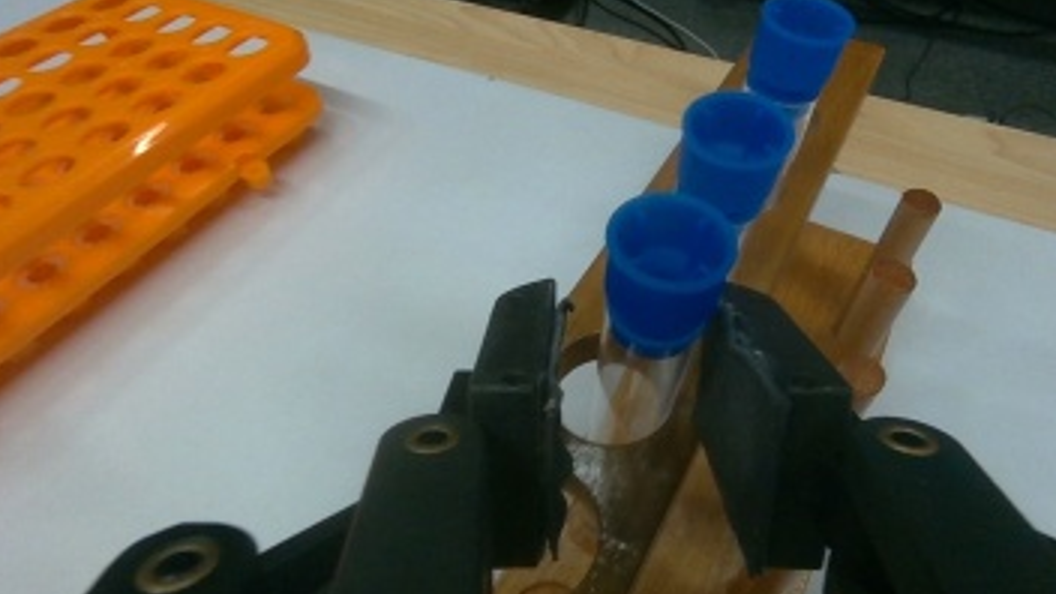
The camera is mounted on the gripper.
Tell me the width of the blue cap near column 670, row 235 in the real world. Use mm. A rough figure will do. Write numbers in words.
Thirteen millimetres.
how long the blue cap near column 670, row 235 is in mm? A rough figure will do. Write numbers in words.
Eighteen millimetres.
distance camera the orange rack
Use mm. A rough figure will do. Write numbers in words.
Two hundred forty-one millimetres.
Give the depth of the blue cap near column 670, row 235 relative to the camera. Use mm. A rough figure will do. Write numbers in words.
Seventy-two millimetres.
